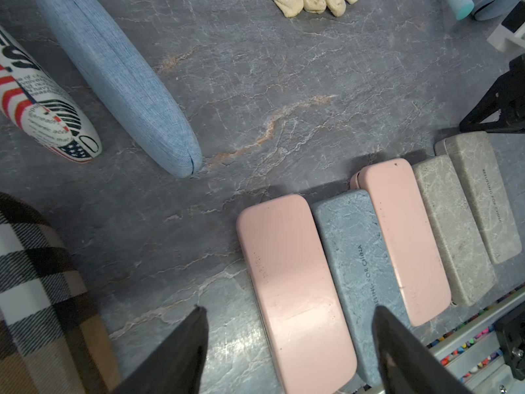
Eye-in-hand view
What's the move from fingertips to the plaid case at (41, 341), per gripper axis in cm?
left 12.6cm, then down 2.7cm, then forward 0.7cm

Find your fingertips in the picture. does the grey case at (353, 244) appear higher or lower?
higher

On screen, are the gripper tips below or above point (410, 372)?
above

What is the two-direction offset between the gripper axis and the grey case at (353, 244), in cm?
right 6.5cm, then down 4.6cm

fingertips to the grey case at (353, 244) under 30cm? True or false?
true

